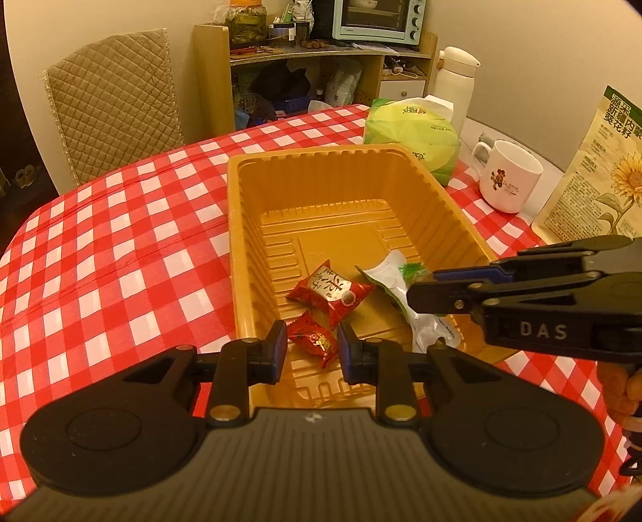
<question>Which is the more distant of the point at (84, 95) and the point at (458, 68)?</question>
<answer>point at (84, 95)</answer>
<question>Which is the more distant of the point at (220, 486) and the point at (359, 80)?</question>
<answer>point at (359, 80)</answer>
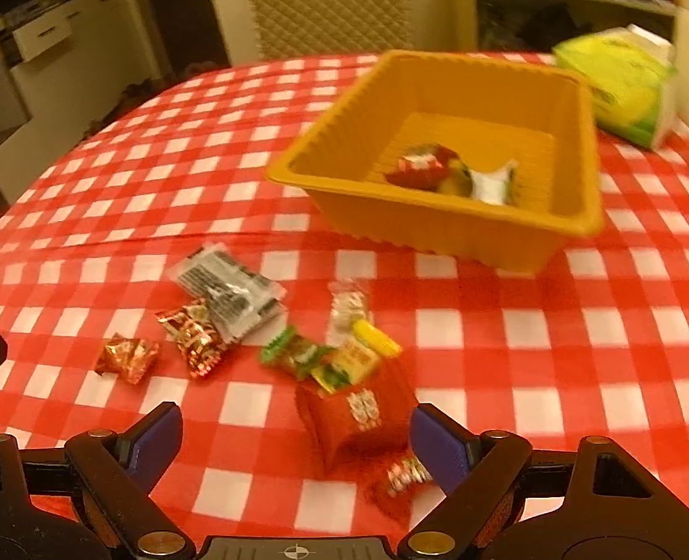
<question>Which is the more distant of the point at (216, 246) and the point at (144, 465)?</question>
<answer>point at (216, 246)</answer>
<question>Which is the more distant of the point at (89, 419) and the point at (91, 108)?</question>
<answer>point at (91, 108)</answer>
